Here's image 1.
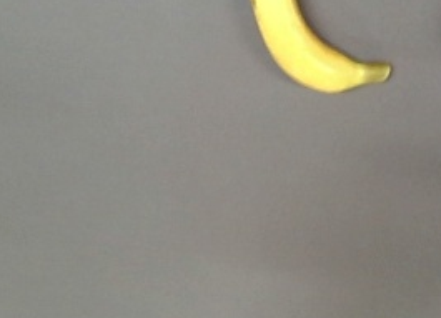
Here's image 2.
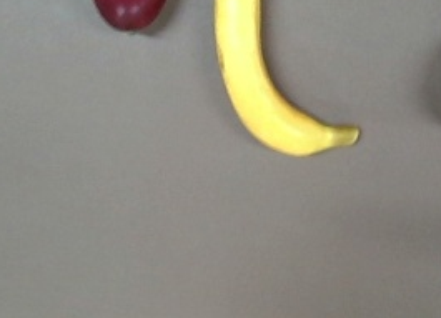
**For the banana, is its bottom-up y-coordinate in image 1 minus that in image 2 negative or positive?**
positive

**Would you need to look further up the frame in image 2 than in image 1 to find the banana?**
no

